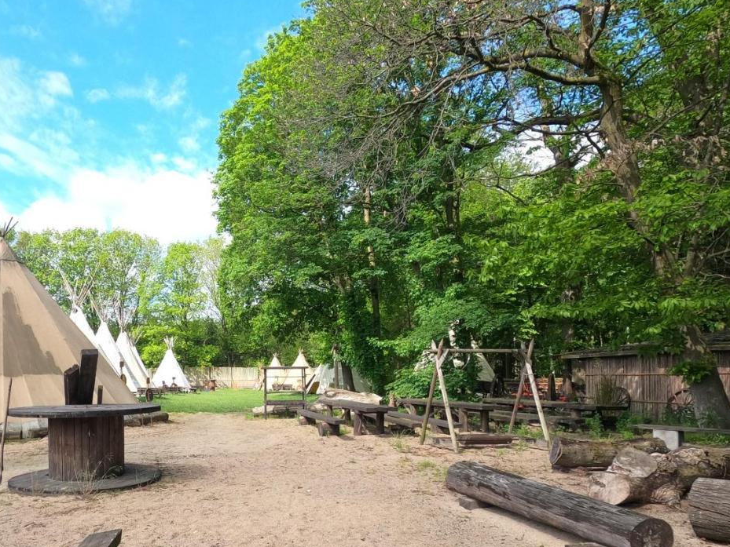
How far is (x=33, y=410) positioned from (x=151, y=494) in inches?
65.8

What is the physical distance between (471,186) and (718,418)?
918 centimetres

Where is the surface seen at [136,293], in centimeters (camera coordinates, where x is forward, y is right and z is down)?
(4645, -1802, 155)

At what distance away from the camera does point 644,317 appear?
34.0 ft

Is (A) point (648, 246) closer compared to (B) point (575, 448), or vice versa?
(B) point (575, 448)

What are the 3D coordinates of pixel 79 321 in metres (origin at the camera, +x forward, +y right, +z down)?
(23.79, -11.57, 1.94)

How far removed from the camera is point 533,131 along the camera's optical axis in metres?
12.5

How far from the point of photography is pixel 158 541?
5098 mm

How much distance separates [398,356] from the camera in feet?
70.0

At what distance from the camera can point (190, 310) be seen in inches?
1793

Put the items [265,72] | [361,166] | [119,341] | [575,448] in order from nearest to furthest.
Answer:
[575,448], [361,166], [265,72], [119,341]

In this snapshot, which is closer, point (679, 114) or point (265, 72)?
point (679, 114)

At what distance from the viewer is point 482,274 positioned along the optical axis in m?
11.0

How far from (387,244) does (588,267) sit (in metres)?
7.53

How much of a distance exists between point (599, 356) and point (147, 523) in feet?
51.9

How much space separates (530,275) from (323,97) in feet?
19.3

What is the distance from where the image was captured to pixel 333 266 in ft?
62.0

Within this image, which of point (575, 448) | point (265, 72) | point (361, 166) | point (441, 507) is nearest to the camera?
point (441, 507)

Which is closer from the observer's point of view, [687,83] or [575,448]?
[575,448]

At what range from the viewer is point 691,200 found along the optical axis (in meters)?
8.10

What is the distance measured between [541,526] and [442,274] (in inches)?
453

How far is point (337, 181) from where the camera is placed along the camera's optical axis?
1587 centimetres

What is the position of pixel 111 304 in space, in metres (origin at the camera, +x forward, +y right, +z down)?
(43.55, -18.79, 2.27)
